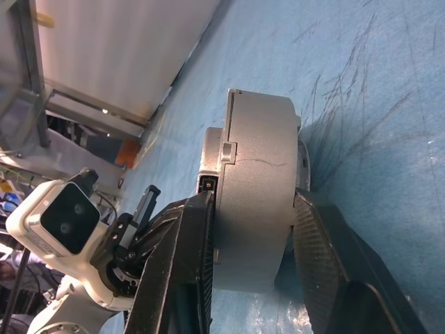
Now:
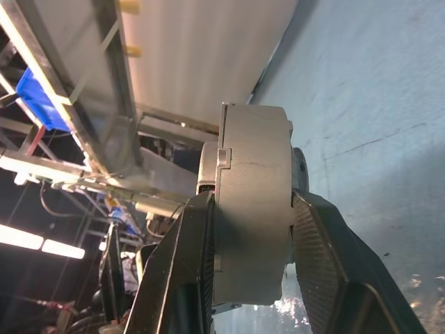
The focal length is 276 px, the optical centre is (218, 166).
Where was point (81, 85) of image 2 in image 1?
out of view
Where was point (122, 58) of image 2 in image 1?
[31, 24]
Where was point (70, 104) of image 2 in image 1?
out of view
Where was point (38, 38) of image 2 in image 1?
out of view
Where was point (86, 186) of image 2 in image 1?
out of view
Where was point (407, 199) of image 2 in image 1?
hidden
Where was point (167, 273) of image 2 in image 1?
on the gripper
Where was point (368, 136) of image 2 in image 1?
hidden
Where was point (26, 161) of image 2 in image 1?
out of view
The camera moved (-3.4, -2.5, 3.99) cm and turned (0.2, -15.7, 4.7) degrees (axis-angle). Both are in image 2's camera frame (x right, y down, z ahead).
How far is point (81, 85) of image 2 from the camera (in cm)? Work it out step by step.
Same point in image 1: out of view, so can't triangulate
Depth by eye ≈ 54.9 cm
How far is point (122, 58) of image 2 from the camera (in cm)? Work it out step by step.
Same point in image 1: (31, 24)
Lens distortion: small
With the camera's turn undone = (31, 24) rotated by (-0.2, 15.7, -4.7) degrees = (117, 55)
Disparity in x = 117 - 122 = -5 px, too small to triangulate
Depth by eye ≈ 75.5 cm
